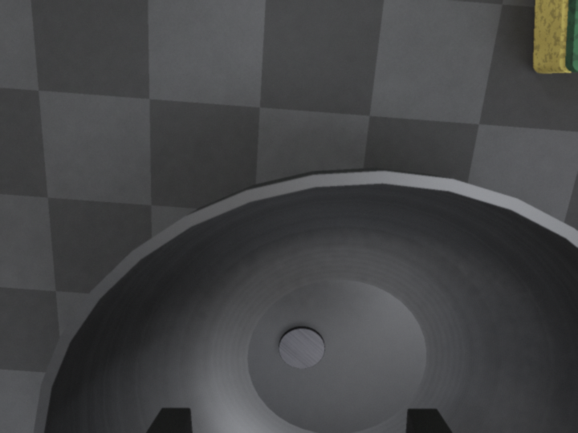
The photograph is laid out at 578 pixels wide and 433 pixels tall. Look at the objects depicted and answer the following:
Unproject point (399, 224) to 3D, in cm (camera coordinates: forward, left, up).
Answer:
(15.8, -3.9, -0.3)

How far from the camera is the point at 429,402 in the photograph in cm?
19.7

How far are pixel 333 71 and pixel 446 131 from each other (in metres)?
0.05

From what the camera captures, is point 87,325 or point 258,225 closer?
point 87,325

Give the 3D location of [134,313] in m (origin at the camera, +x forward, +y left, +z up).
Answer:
(0.152, 0.053, -0.033)

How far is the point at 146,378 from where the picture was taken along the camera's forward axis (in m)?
0.17

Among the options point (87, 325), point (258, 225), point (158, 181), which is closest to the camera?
point (87, 325)

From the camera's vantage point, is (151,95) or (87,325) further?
(151,95)

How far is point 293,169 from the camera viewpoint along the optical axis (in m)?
0.17

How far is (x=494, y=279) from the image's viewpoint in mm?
162

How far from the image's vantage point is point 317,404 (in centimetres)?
20.0

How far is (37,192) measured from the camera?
0.581 feet

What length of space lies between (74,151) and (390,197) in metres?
0.12

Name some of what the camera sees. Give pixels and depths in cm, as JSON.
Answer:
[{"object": "bowl", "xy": [348, 277], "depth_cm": 18.1}, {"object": "coin", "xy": [301, 347], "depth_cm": 18.9}]

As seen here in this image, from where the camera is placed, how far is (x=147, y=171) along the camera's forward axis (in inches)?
6.85

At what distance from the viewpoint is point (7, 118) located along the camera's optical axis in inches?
6.64

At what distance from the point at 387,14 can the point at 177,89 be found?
8.0 cm

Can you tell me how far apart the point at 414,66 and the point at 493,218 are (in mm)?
64
